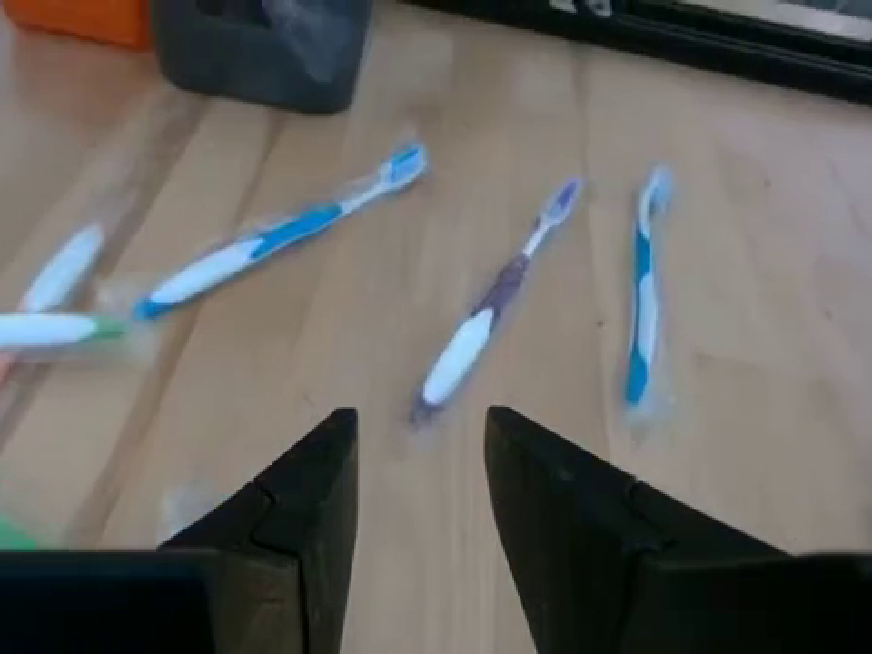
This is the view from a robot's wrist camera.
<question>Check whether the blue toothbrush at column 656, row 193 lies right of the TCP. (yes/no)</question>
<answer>Yes</answer>
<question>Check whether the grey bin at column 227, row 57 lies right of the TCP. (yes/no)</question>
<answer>No</answer>
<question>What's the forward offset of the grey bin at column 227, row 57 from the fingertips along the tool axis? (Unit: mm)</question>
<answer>The grey bin at column 227, row 57 is 279 mm ahead.</answer>
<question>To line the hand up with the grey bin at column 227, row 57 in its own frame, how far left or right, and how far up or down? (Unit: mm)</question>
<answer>Move 91 mm left and 86 mm up.</answer>
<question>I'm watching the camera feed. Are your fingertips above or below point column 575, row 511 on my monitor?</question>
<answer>The fingertips appear above point column 575, row 511 in the camera image.</answer>
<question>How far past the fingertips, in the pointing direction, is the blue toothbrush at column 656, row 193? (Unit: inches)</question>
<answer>About 10.8 in.</answer>
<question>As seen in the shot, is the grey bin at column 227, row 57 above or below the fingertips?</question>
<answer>The grey bin at column 227, row 57 appears above the fingertips in the shot.</answer>
